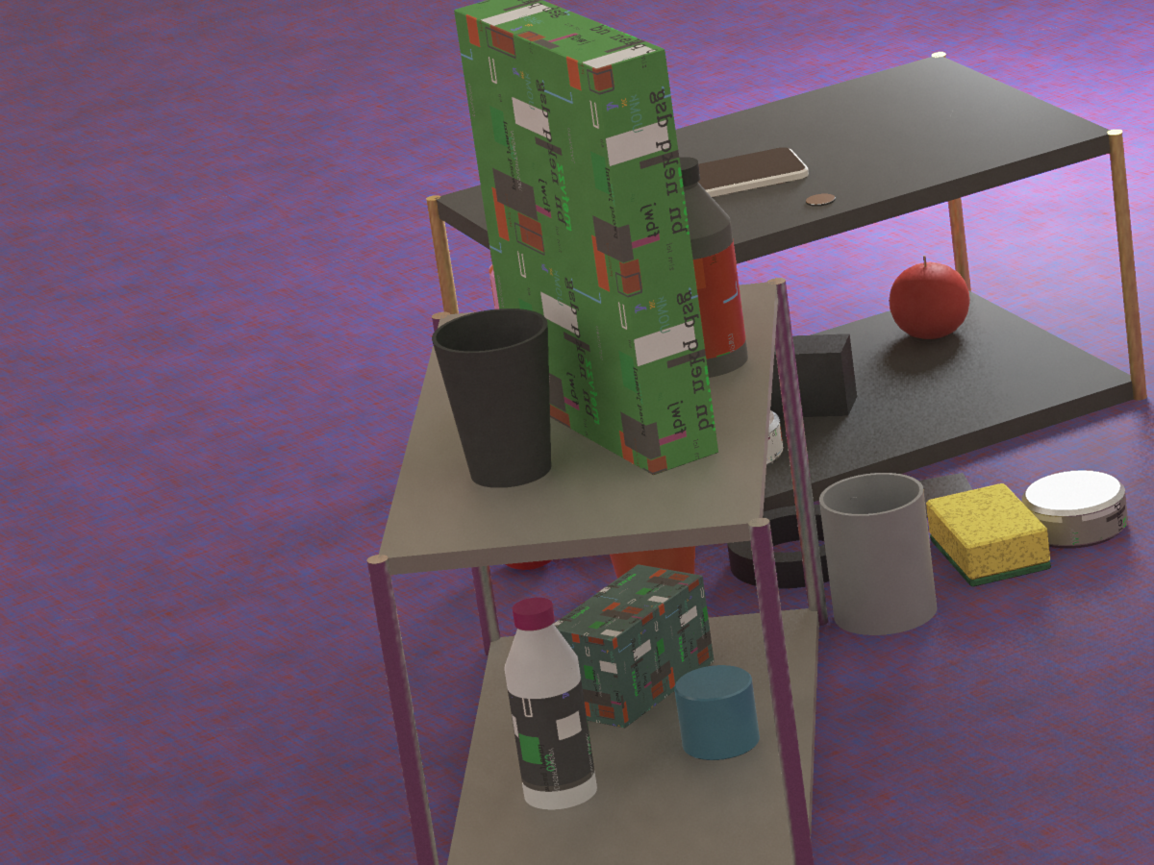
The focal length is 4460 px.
Input: Which is the far one, the point at (612, 45) or the point at (1085, 518)?
Output: The point at (1085, 518)
Input: I want the one farther from the camera, the mug at (878, 554) or the point at (963, 247).
Output: The point at (963, 247)
Input: The sponge at (988, 534) is how far from the camera?
Output: 3.61m
Input: Camera-to-point at (1048, 537) range?
Output: 3.65m
Input: From where the camera is, is the coin at (820, 200) the more distant one compared to the box at (591, 222)?
Output: Yep
Input: What's the distance to the point at (597, 73) from the camera position?
Output: 3.03m
